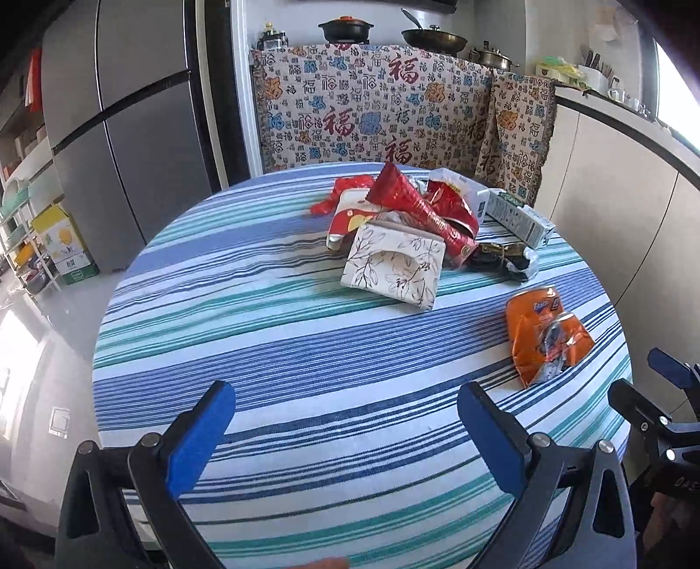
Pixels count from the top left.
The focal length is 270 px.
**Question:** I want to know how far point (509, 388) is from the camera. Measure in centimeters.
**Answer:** 17.1

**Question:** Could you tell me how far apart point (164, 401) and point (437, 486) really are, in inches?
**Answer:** 8.0

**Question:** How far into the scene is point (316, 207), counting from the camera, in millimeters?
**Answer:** 340

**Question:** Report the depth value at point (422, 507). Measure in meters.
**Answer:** 0.120

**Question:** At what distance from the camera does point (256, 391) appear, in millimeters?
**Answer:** 175

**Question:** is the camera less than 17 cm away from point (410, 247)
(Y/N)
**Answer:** N.

